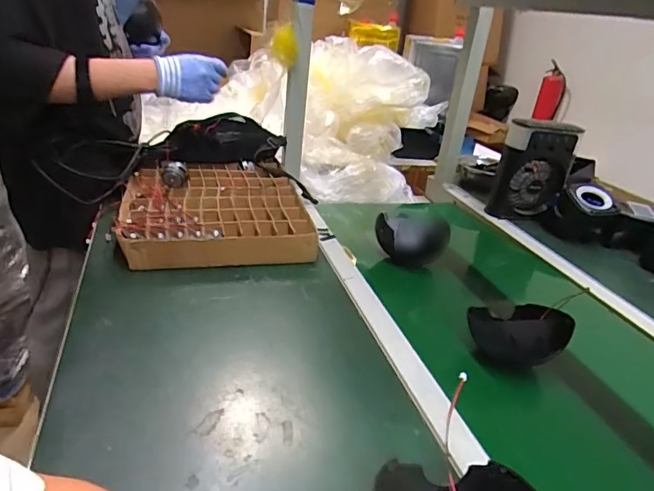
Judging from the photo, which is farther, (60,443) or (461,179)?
(461,179)

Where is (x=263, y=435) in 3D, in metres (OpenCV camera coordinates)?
(-0.066, 0.197, 0.489)

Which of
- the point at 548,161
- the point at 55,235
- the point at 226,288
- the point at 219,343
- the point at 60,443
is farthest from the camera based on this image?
the point at 548,161

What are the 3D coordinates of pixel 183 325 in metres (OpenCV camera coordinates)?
(-0.192, 0.107, 0.634)

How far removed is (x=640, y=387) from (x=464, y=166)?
664mm

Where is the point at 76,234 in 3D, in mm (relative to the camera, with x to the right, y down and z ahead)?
(-494, -22, 932)

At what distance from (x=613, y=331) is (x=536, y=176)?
38.5 centimetres

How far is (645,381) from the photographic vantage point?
1022 mm

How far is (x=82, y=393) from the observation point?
518 mm

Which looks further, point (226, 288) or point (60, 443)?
point (226, 288)

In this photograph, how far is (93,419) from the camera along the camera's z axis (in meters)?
0.491

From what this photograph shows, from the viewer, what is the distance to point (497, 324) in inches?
23.34

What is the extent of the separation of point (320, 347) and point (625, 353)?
802 mm

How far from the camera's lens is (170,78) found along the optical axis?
2.546 ft

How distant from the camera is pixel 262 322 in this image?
65.2cm

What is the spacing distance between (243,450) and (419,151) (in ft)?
3.843

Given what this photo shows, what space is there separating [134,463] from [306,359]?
22.5cm

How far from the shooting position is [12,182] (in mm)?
915

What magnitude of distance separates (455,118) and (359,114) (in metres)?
0.274

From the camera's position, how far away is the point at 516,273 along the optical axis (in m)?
1.173

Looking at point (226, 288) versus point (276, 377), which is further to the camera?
point (226, 288)

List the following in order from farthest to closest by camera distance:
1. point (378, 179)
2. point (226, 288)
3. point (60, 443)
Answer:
point (378, 179) → point (226, 288) → point (60, 443)

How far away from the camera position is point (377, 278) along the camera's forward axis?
0.868 meters
